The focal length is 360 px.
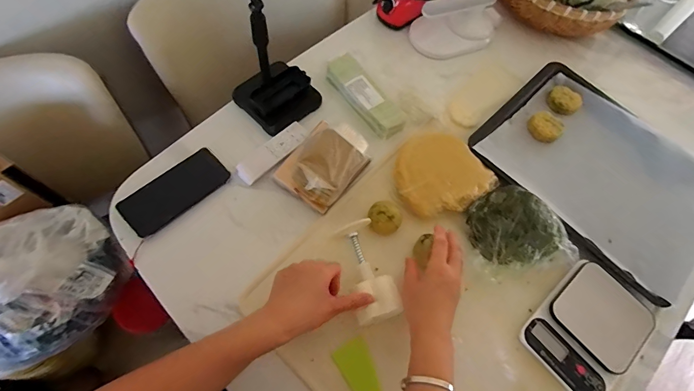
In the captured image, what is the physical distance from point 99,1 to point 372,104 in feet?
1.55

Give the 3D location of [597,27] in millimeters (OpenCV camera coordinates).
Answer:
(515, -344, 746)

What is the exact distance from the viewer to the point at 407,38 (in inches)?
30.66

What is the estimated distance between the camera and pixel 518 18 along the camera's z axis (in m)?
0.81

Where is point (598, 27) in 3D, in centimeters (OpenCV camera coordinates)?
(51.6, -34.5, 74.5)

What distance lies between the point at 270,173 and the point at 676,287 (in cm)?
65.4

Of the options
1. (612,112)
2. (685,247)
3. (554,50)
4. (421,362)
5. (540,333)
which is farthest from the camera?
(554,50)

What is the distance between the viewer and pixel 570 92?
0.70m

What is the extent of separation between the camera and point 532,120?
68.4 cm

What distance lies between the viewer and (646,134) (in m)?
0.68

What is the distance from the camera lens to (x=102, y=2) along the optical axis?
0.59 meters

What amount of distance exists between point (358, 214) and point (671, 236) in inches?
20.08

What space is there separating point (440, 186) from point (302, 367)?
0.33 metres

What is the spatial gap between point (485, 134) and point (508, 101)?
95 millimetres

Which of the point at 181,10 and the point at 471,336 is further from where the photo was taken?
the point at 181,10

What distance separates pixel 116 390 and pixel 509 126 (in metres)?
0.70

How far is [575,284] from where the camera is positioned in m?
0.54

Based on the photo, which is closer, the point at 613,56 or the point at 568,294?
the point at 568,294

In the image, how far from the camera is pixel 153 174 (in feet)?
1.89

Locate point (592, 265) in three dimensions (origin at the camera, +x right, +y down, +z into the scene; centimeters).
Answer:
(37.3, 10.7, 55.2)

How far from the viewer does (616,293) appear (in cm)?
53.5

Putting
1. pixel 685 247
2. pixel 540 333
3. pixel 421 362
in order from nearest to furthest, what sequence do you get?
pixel 421 362 → pixel 540 333 → pixel 685 247

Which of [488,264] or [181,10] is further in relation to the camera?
[181,10]
